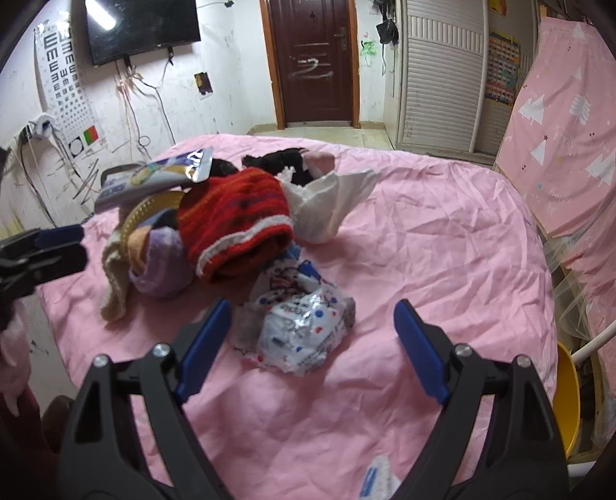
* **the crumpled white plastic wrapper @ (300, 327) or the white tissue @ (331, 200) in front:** The crumpled white plastic wrapper
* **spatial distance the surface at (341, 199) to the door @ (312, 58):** 248.4 cm
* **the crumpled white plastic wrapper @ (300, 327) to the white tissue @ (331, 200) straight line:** 8.9 cm
